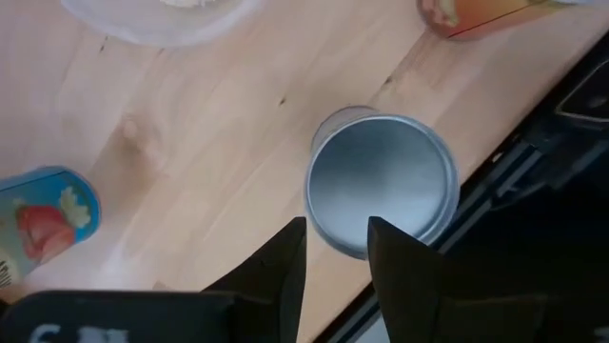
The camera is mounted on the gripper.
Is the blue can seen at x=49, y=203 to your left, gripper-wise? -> Yes
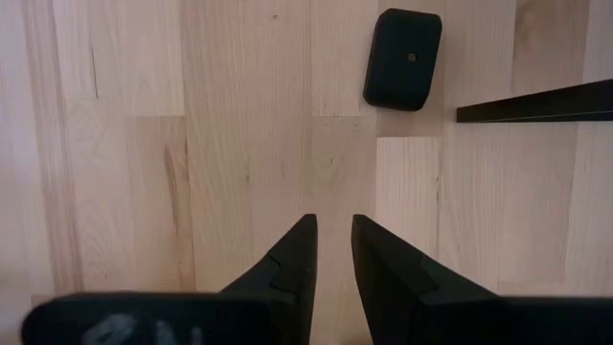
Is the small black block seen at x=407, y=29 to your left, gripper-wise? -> No
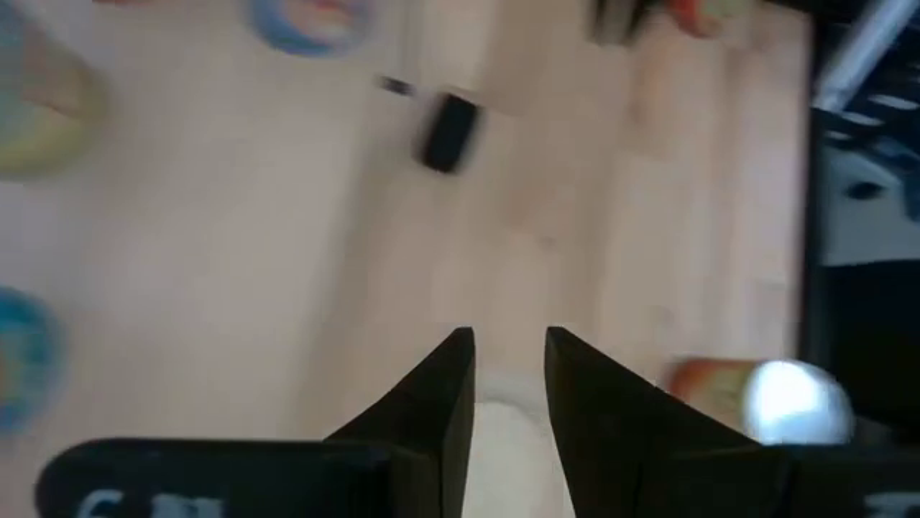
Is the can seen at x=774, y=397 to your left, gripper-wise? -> No
